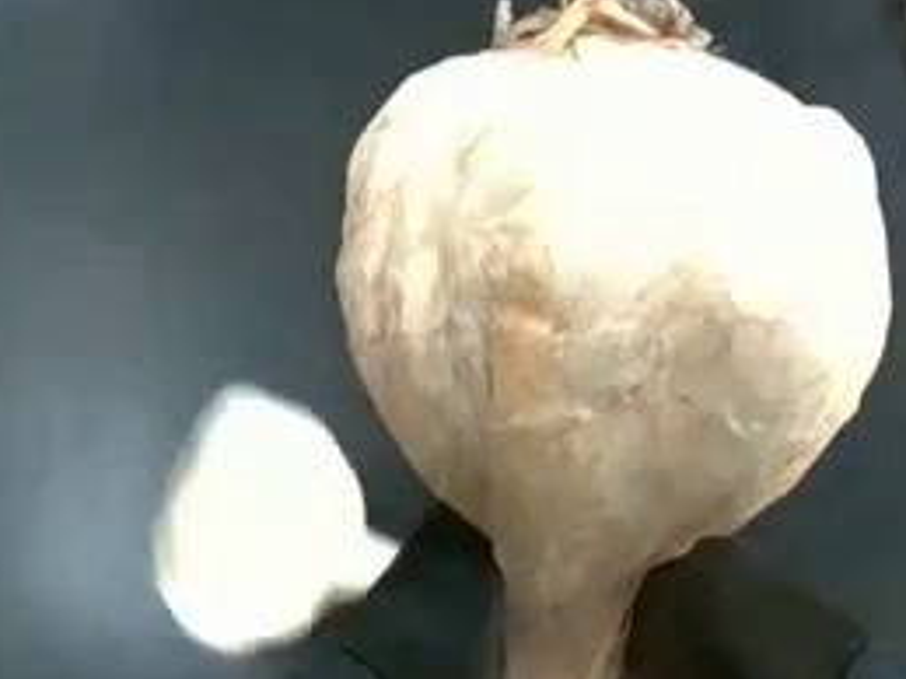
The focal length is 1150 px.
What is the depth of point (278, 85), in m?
0.207
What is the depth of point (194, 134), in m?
0.203
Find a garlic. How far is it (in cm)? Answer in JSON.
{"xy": [613, 264], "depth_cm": 7.6}
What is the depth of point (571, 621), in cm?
9.4
